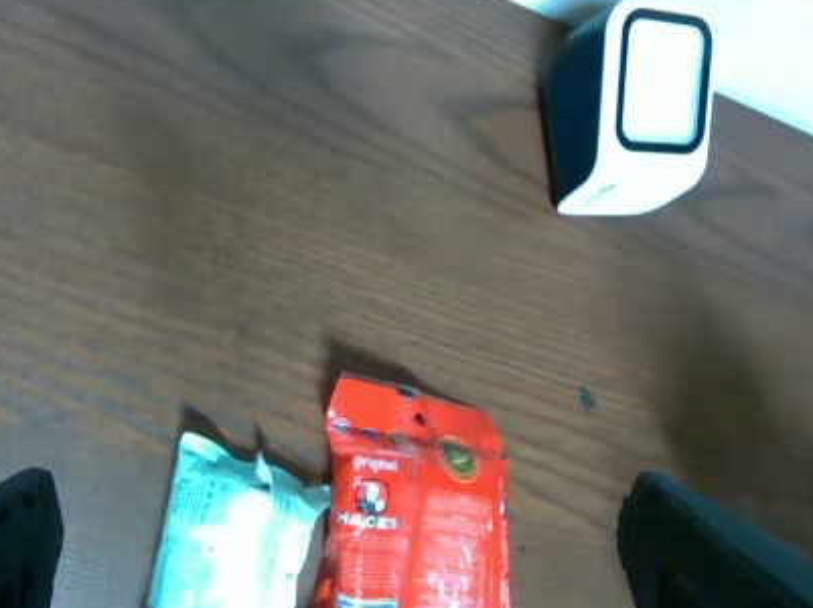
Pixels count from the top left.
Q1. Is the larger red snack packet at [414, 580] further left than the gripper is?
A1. no

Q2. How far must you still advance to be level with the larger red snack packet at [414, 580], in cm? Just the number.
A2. 16.0

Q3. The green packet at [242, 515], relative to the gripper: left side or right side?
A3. left

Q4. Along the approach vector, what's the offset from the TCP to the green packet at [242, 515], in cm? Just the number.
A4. 16.2

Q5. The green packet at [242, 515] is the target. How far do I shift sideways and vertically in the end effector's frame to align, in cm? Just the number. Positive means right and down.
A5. [-4.5, 17.2]

